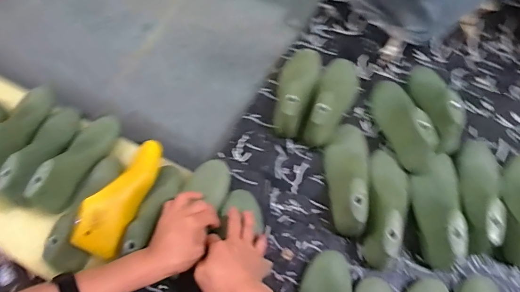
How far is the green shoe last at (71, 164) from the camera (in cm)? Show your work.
Endpoints: (109, 115), (35, 207)
Real size ≈ 21.0 cm
Size in the image = √((109 - 35)² + (207 - 115)²) = 118 px
Focal length ≈ 370 px
Distance from the camera = focal length · real size / size in the image = 370 · 21.0 / 118 = 65.8 cm
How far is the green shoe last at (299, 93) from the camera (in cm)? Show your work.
Endpoints: (310, 49), (276, 132)
Real size ≈ 17.4 cm
Size in the image = √((310 - 276)² + (132 - 49)²) = 90 px
Distance from the camera = focal length · real size / size in the image = 370 · 17.4 / 90 = 71.5 cm
